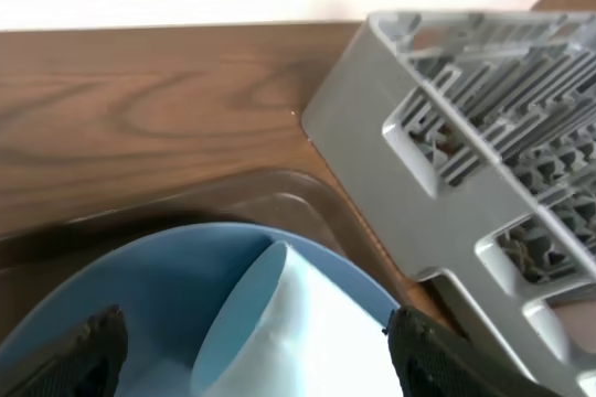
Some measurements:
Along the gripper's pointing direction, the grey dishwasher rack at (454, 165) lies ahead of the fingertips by 0.13 metres.
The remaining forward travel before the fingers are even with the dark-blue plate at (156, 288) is 0.07 metres.
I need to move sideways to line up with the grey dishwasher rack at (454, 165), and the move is 0.12 metres to the right.
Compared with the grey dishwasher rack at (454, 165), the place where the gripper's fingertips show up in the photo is lower.
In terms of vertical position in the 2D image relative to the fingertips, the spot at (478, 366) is further down.
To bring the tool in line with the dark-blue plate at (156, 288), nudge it left.
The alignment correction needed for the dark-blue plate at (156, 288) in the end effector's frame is 0.05 metres to the left and 0.04 metres down.
